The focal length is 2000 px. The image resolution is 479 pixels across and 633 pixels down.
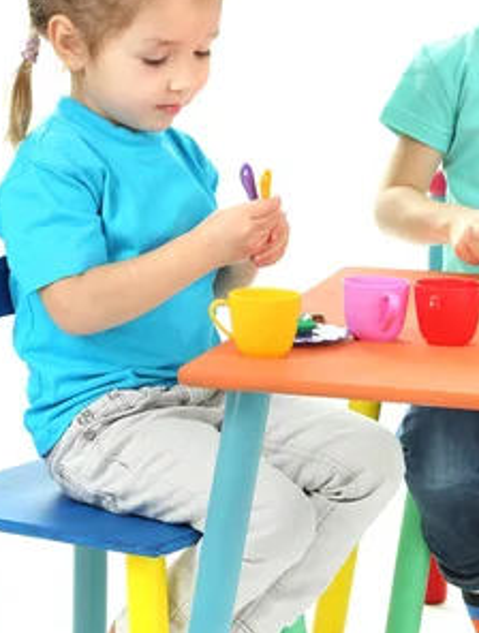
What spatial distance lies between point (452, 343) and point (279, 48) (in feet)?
7.26

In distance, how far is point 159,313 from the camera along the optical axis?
103 inches

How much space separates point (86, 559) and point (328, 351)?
75 centimetres

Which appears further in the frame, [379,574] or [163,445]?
[379,574]

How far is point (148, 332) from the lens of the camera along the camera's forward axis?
261 centimetres

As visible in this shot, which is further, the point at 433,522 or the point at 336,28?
the point at 336,28

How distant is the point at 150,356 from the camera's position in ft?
8.57

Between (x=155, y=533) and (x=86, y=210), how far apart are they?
42cm

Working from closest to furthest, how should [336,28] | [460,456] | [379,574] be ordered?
[460,456], [379,574], [336,28]

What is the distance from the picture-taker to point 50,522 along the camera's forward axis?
2.43 metres

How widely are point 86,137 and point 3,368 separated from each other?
6.36ft

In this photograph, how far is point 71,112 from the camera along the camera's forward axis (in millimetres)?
2589

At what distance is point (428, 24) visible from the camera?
170 inches

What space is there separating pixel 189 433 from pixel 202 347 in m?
0.22

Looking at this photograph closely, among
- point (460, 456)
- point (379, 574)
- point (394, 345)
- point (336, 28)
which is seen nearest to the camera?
point (394, 345)

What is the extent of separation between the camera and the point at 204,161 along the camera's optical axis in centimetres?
279

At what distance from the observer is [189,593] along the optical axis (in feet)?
8.23

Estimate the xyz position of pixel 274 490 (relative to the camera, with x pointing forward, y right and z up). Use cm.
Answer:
(243, 4, -21)

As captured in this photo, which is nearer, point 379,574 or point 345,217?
point 379,574

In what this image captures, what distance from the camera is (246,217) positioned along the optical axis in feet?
7.80

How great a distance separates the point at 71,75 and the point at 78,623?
804 millimetres

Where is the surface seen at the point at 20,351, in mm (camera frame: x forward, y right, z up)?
(2610, -285, -46)

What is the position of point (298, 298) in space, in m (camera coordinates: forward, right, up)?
(2.22, 0.07, 0.02)
